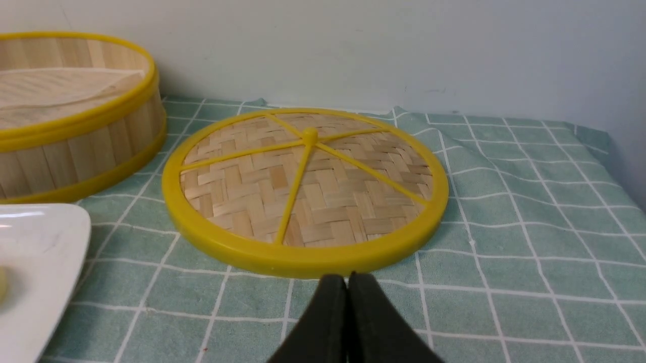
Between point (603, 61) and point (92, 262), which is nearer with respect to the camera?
point (92, 262)

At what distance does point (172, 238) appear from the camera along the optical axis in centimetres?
34.4

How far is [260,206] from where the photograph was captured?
0.347m

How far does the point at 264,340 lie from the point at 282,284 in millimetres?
45

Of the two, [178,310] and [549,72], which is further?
[549,72]

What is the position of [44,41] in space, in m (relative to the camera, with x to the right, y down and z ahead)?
(-0.313, -0.164, 0.516)

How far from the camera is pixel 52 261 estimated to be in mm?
305

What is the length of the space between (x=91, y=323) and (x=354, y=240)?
175 mm

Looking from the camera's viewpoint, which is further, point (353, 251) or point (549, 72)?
point (549, 72)

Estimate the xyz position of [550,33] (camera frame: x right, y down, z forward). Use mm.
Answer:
(259, -174, 520)

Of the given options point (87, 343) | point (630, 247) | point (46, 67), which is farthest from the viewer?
point (46, 67)

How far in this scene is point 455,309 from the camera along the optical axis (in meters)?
0.308

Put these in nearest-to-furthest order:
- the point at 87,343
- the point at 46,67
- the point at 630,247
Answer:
the point at 87,343 → the point at 630,247 → the point at 46,67

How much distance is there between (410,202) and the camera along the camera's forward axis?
370 mm

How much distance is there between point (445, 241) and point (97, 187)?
0.953ft

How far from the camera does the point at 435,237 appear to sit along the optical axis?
14.42 inches

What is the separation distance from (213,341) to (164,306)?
0.139 ft

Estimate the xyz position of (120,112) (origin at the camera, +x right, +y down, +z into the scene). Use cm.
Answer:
(-16.9, -6.2, 38.5)

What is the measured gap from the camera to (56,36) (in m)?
0.516

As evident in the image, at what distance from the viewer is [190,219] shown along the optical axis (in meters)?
0.337

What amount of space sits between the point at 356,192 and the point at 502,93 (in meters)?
0.303

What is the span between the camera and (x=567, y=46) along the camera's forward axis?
0.529 m

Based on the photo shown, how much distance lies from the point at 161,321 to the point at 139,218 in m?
0.107
